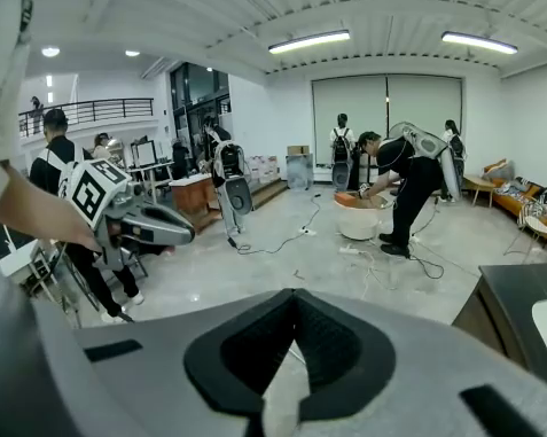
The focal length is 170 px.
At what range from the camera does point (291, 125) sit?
13.531 ft

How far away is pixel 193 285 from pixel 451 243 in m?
2.868

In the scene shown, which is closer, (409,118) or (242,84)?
(409,118)

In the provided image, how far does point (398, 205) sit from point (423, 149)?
56.0 centimetres

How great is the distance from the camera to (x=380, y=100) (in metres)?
2.961

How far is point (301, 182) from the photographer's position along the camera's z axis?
405.4 centimetres

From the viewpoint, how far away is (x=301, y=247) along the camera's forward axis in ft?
6.490

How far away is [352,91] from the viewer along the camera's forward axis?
3.168 meters

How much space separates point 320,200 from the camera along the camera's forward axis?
3.284 metres

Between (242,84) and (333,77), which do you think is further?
(242,84)

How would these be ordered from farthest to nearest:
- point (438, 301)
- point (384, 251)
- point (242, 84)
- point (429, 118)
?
point (242, 84) > point (429, 118) > point (384, 251) > point (438, 301)

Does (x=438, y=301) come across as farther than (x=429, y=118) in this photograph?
No

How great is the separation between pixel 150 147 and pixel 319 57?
394.4 cm

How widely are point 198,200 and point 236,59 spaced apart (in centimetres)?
290.8

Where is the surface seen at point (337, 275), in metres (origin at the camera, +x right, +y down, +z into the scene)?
(0.569, 0.526, 1.483)

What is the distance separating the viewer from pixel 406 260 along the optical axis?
143.6 cm

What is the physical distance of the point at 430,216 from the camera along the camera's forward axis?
209.0cm

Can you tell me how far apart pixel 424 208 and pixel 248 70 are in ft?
14.860

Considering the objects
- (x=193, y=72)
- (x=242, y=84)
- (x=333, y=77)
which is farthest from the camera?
(x=193, y=72)

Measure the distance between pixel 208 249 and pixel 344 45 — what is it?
4.170 meters

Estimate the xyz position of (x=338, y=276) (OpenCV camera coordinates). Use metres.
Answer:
(0.574, 0.532, 1.466)

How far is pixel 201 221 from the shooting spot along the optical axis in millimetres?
2744

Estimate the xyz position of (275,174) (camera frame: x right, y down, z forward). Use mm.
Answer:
(51, -1169, 4603)
